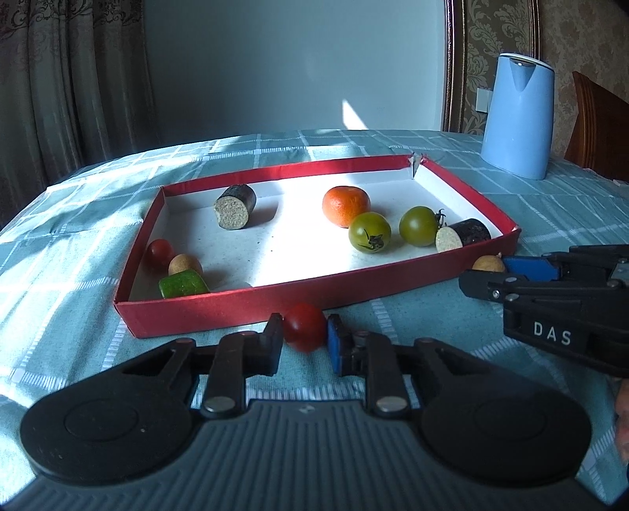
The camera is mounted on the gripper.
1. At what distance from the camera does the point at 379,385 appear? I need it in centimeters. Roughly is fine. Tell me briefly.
From the viewpoint of this photo, the point at 379,385 is 7 centimeters away.
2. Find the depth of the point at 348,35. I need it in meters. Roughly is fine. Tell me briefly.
Measured from the camera, the point at 348,35 is 0.86 meters away.
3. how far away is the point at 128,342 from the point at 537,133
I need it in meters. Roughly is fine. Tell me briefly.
Taking depth into account, the point at 537,133 and the point at 128,342 are 0.63 meters apart.
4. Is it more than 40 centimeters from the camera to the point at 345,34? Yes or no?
Yes.
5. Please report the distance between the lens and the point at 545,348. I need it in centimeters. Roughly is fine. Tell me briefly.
Seen from the camera, the point at 545,348 lies at a depth of 9 centimeters.
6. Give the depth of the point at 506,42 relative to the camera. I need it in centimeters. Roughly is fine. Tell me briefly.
Looking through the camera, the point at 506,42 is about 66 centimeters away.
